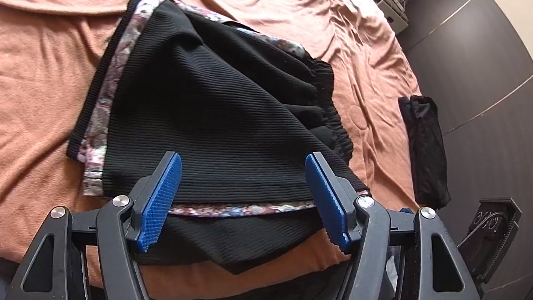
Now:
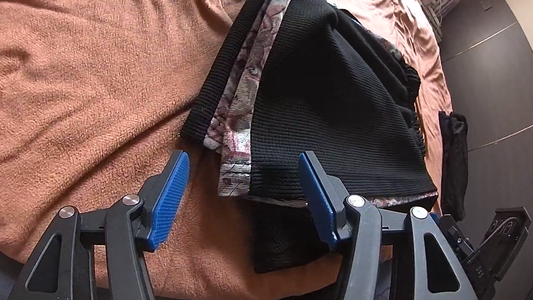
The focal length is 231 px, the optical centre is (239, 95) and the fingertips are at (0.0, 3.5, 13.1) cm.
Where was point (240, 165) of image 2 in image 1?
[93, 173]
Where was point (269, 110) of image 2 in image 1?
[124, 129]
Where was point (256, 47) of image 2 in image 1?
[105, 81]
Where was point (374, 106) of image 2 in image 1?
[245, 112]
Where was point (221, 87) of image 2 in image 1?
[88, 116]
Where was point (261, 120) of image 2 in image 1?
[116, 138]
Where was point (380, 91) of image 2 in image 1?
[254, 95]
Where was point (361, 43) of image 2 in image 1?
[242, 51]
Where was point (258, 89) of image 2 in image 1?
[111, 114]
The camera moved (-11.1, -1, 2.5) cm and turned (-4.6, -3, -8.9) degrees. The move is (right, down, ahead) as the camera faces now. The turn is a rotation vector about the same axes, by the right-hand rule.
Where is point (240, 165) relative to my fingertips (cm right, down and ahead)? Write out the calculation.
In image 1: (93, 173)
Lens distortion: too large to triangulate
Estimated depth ~ 12.9 cm
Right of the camera ~ 0.0 cm
Down from the camera ~ 4.1 cm
From the fingertips = (right, down, depth) - fingertips = (0.0, 4.1, 12.9) - (0.0, 3.5, 13.1) = (0.0, 0.6, -0.2) cm
Between the fingers? yes
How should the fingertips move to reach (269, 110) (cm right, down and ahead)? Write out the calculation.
In image 1: (124, 129)
Lens distortion: too large to triangulate
Estimated depth ~ 15.7 cm
Right of the camera = (x - centre x) * depth / focal length = (269 - 239) * 15.7 / 231 = 2.0 cm
Down from the camera = (y - centre y) * depth / focal length = (110 - 95) * 15.7 / 231 = 1.0 cm
From the fingertips = (right, down, depth) - fingertips = (2.0, 1.0, 15.7) - (0.0, 3.5, 13.1) = (2.0, -2.5, 2.6) cm
Between the fingers? no
